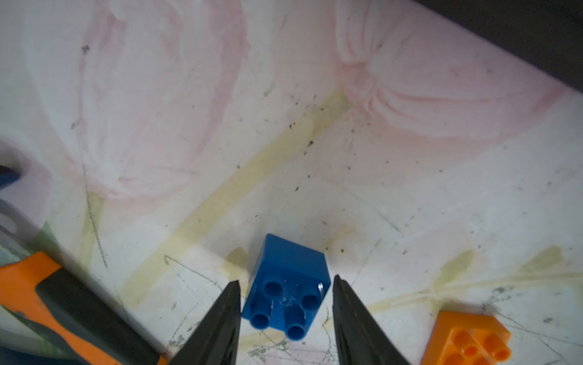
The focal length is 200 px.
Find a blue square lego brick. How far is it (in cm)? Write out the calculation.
Location: (290, 285)
Edge pixels: (252, 277), (321, 302)
Span in the image = √((321 − 252)² + (302 − 277)²) = 73 px
Real span ≈ 3.0 cm
Depth = focal length × real span ÷ span in the image = 200 × 3.0 ÷ 73 = 8.2 cm
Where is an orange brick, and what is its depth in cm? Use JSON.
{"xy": [468, 340], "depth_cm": 10.3}
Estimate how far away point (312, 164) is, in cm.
9.3
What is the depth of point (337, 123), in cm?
8.9
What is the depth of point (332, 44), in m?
0.081
